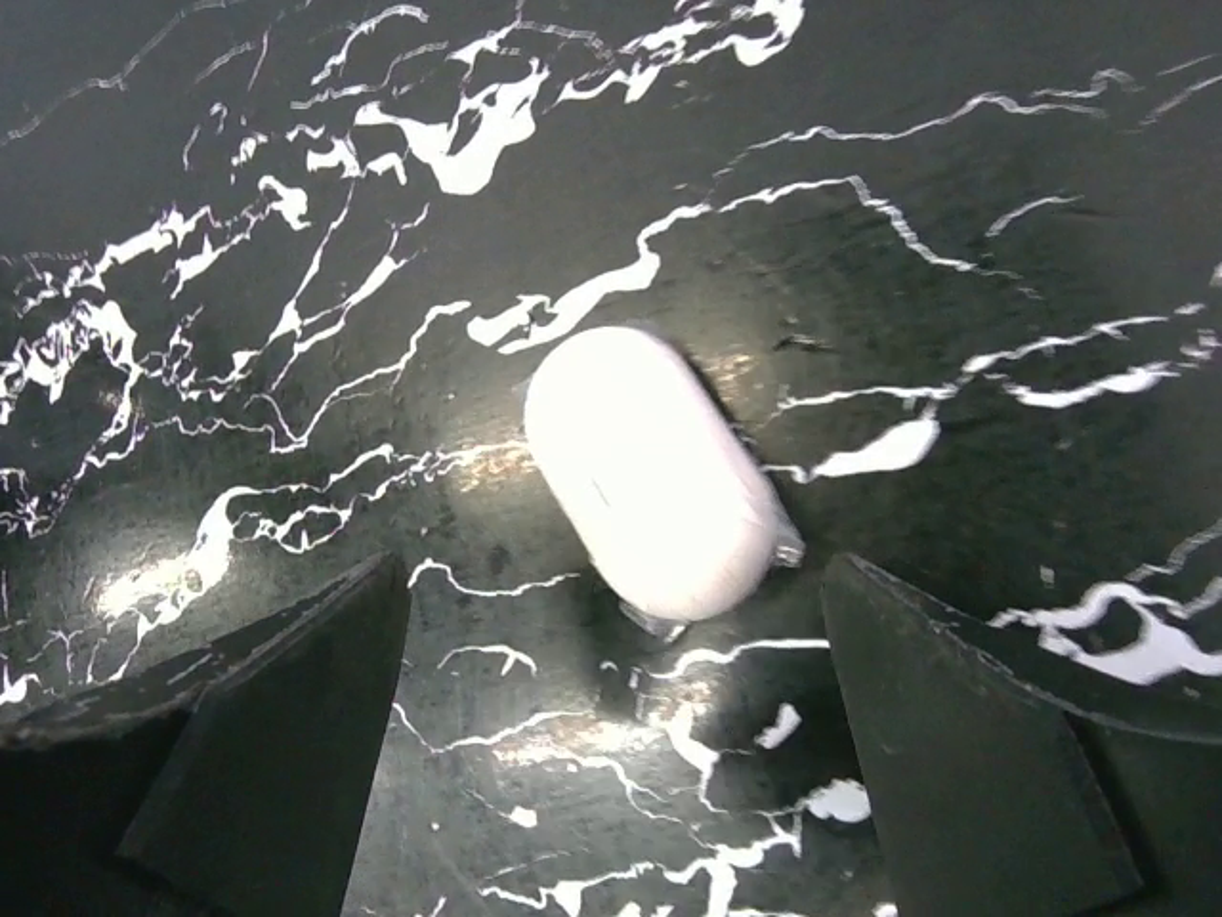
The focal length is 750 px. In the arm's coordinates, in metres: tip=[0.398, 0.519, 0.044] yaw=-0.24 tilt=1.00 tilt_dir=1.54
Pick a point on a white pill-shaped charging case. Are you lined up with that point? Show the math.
White pill-shaped charging case: at (673, 507)
Where the gripper would land, going straight down: (627, 562)
Offset right in the picture: about 0.012 m
Offset up in the picture: about 0.011 m
Picture right, in the arm's axes = (cos(yaw), sin(yaw)) = (cos(-0.24), sin(-0.24)) = (0.971, -0.238)
Picture up, in the arm's axes = (-sin(yaw), cos(yaw)) = (0.238, 0.971)
Move = offset right * picture right + offset up * picture up = 0.012 * (0.971, -0.238) + 0.011 * (0.238, 0.971) = (0.014, 0.008) m
Target = tip + move = (0.398, 0.519) + (0.014, 0.008) = (0.412, 0.527) m
Distance to move = sqrt(0.014^2 + 0.008^2) = 0.016 m
Lined up (within 0.02 m)? 0.016 < 0.02, so yes
